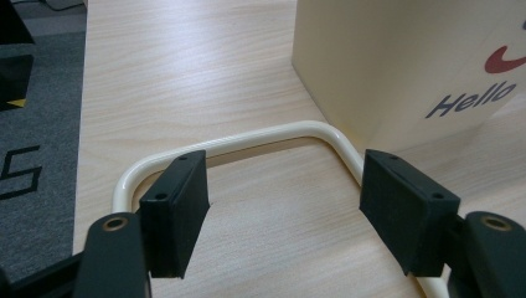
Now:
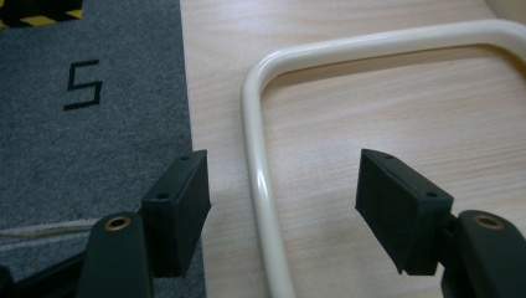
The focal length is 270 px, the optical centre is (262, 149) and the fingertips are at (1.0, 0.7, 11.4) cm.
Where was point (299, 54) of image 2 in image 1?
[167, 156]
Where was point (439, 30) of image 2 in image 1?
[274, 129]
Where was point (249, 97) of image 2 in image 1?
[119, 196]
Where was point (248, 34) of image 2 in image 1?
[133, 141]
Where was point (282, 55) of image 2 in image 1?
[152, 158]
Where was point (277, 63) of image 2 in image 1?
[149, 165]
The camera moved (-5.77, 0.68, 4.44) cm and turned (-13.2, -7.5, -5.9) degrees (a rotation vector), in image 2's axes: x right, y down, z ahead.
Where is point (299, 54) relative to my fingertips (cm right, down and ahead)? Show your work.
In image 1: (167, 156)
Lens distortion: small
Corrected for the turn = (167, 156) rotated by (13.2, 7.5, 5.9) degrees = (206, 86)
Parallax in x = 206 - 299 = -93 px
Pixels from centre = 206 - 262 = -56 px
Depth = (focal length * move right - pixels from centre * move ahead) / parallax = (270 * (-5.77) - (-56) * 4.44) / (-93) = (-1557.9 - (-248.64)) / (-93) = -1309.26 / (-93) = 14.1 cm
Right of the camera = (x - centre x) * depth / focal length = (299 - 262) * 14.1 / 270 = 1.9 cm
Down from the camera = (y - centre y) * depth / focal length = (54 - 149) * 14.1 / 270 = -5.0 cm
Offset = (right, down, depth) - fingertips = (1.9, -5.0, 14.1) - (1.0, 0.7, 11.4) = (0.9, -5.7, 2.7) cm
Between the fingers? no
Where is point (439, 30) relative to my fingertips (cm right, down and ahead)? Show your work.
In image 1: (274, 129)
Lens distortion: small
Corrected for the turn = (274, 129) rotated by (13.2, 7.5, 5.9) degrees = (317, 67)
Parallax in x = 317 - 439 = -122 px
Pixels from centre = 317 - 262 = 55 px
Depth = (focal length * move right - pixels from centre * move ahead) / parallax = (270 * (-5.77) - 55 * 4.44) / (-122) = (-1557.9 - 244.2) / (-122) = -1802.1 / (-122) = 14.8 cm
Right of the camera = (x - centre x) * depth / focal length = (439 - 262) * 14.8 / 270 = 9.7 cm
Down from the camera = (y - centre y) * depth / focal length = (30 - 149) * 14.8 / 270 = -6.5 cm
Offset = (right, down, depth) - fingertips = (9.7, -6.5, 14.8) - (1.0, 0.7, 11.4) = (8.7, -7.2, 3.4) cm
Between the fingers? no
